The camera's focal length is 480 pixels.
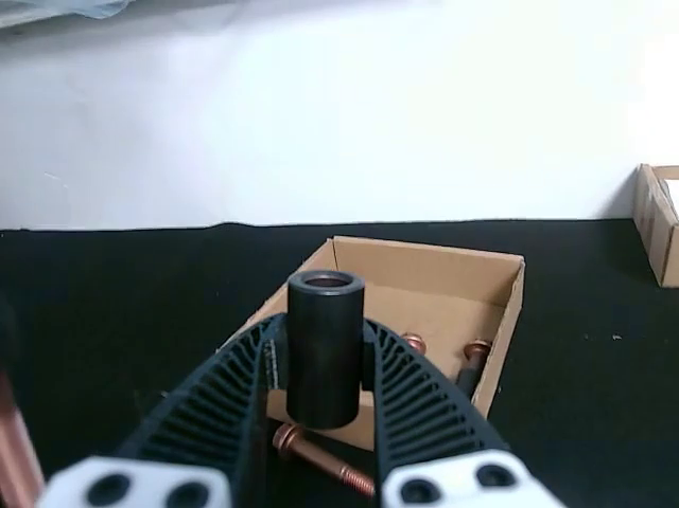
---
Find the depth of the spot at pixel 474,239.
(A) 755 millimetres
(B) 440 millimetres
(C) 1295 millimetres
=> B
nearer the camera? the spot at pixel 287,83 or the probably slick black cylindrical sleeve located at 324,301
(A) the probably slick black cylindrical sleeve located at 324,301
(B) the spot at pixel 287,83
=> A
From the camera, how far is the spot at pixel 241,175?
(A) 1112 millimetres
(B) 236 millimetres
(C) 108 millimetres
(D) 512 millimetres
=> D
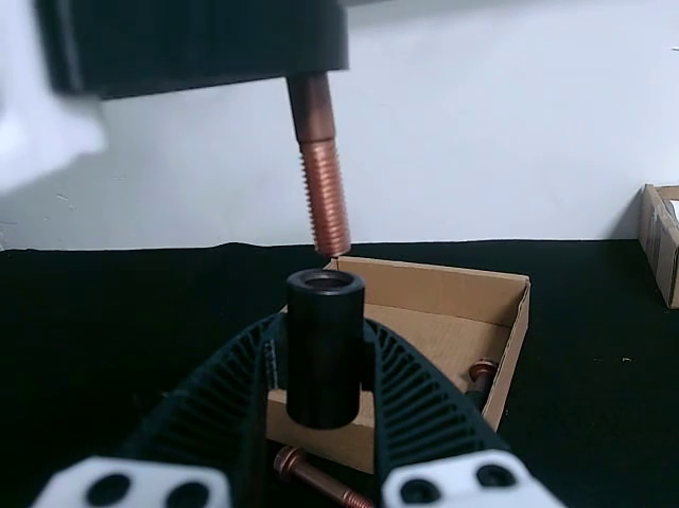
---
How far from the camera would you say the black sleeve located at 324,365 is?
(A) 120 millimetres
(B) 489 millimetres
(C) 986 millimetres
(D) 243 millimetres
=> A
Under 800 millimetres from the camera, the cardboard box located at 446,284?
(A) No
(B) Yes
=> B
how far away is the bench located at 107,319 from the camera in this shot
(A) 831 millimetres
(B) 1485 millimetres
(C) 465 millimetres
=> C
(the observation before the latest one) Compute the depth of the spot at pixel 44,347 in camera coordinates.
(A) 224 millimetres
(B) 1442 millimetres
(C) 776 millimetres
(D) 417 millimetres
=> D
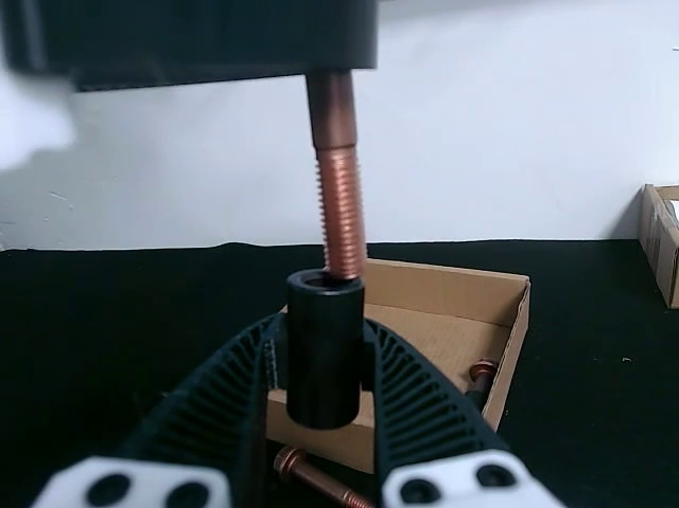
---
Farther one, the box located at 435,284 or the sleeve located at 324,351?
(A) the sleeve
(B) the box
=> B
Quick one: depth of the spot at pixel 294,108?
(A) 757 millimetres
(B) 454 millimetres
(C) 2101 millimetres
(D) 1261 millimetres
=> B
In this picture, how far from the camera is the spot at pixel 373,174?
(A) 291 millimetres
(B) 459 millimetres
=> B
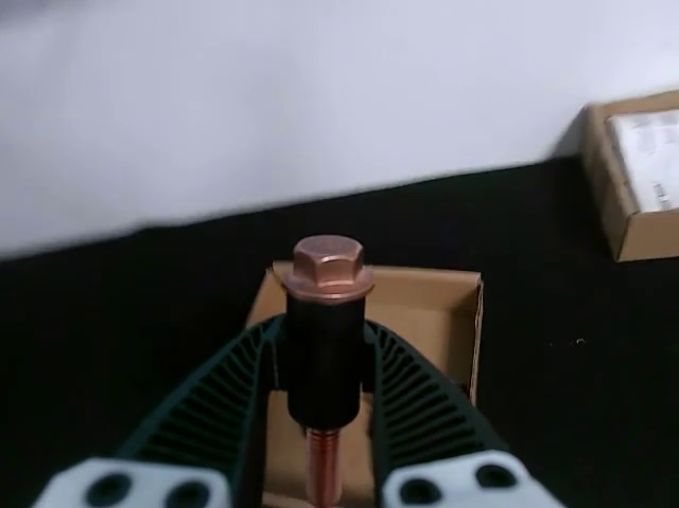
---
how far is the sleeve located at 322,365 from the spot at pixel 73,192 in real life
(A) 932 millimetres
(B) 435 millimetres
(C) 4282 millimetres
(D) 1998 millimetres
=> B
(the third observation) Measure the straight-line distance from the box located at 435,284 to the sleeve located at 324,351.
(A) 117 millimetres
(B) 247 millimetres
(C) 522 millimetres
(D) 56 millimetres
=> B
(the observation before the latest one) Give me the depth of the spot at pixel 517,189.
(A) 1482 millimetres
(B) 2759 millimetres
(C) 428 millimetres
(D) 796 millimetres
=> C
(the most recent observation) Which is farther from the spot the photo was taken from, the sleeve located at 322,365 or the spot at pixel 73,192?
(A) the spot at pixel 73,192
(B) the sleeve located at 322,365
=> A
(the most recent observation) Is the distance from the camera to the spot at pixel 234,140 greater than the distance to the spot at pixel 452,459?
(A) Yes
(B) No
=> A
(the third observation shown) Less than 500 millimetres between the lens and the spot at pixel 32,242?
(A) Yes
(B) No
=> B
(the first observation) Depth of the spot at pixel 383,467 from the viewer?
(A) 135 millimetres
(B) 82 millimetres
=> B
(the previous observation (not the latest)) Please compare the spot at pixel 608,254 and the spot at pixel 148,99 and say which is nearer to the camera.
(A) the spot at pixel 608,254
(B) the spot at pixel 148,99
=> A
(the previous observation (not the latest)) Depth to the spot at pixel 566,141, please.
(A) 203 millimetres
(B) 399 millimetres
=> B
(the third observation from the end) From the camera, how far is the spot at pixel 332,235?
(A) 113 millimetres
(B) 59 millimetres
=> A
